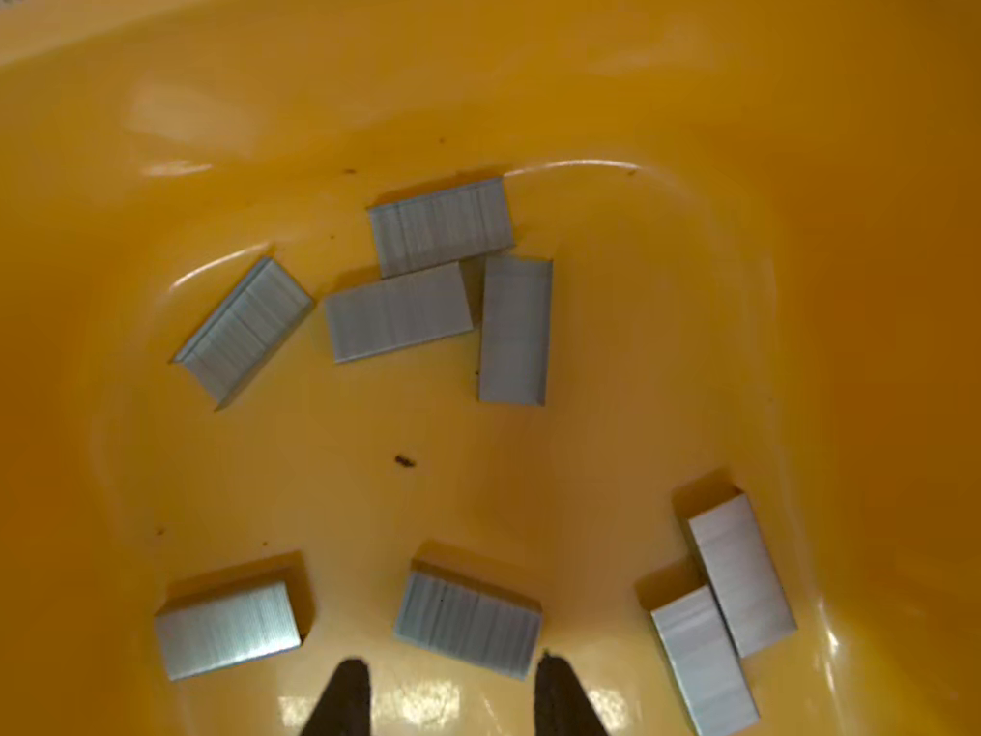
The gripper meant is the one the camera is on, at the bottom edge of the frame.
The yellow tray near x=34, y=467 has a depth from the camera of 11.3 centimetres.
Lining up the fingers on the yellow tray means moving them 7.1 centimetres left and 1.6 centimetres up.
